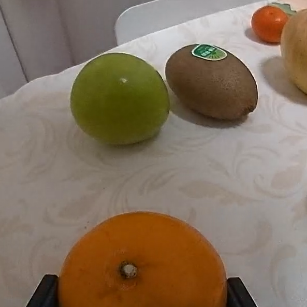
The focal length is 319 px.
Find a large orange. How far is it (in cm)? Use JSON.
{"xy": [143, 292], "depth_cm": 8.7}
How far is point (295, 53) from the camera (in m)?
0.17
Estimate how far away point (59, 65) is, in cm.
111.5
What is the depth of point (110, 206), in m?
0.16
